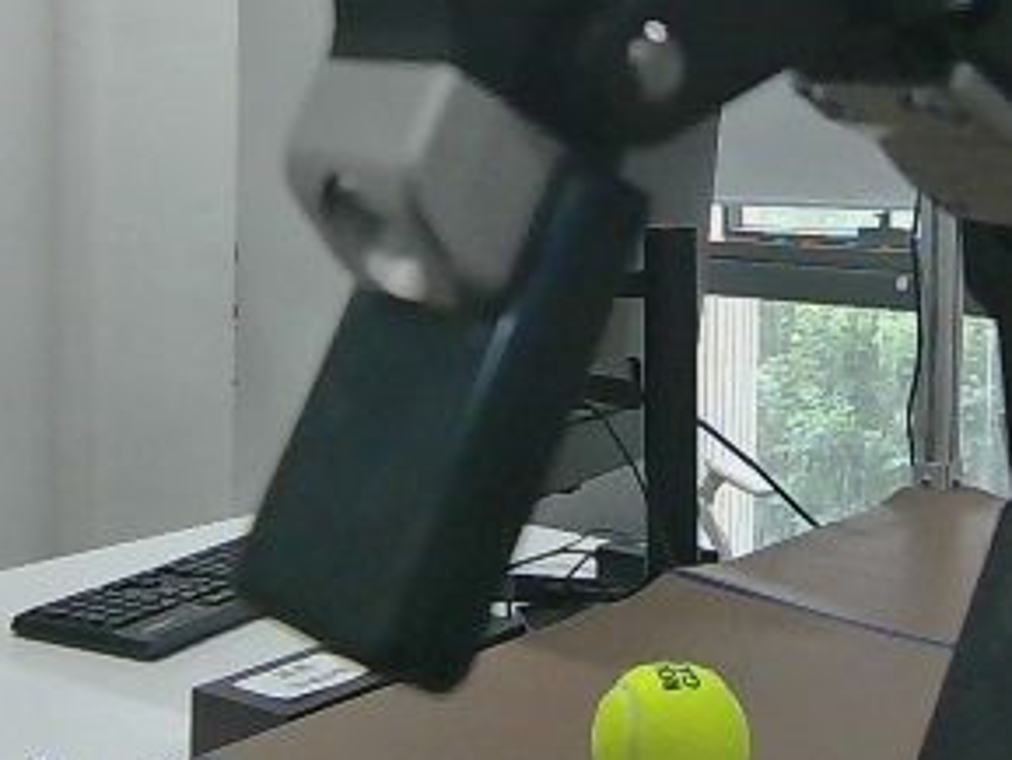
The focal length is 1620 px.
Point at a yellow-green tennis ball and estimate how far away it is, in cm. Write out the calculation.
Position in the image: (670, 740)
Opposite edges: (593, 742), (747, 742)
Span in pixels = 747 - 593 = 154 px
Real span ≈ 6.6 cm
Distance from the camera = focal length · real span / span in pixels = 1620 · 6.6 / 154 = 69.4 cm
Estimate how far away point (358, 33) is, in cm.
12.2
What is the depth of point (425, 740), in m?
0.80
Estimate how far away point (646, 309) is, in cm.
123.5
